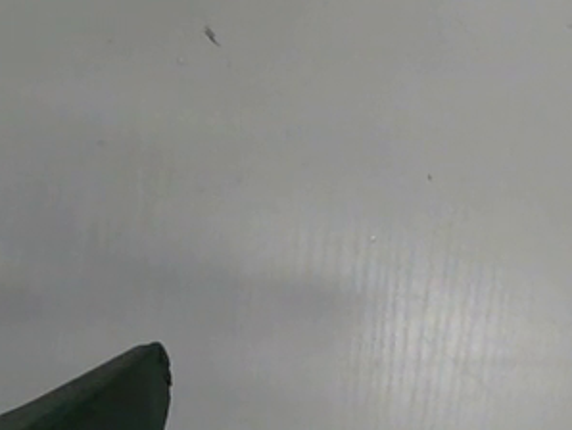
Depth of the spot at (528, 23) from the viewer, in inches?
10.9 inches
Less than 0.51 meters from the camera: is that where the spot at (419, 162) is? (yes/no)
Yes
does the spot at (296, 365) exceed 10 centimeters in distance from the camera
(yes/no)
Yes
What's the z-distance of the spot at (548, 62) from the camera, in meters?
0.277 meters
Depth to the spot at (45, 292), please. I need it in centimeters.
25.0 centimeters
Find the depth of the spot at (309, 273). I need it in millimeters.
260 millimeters
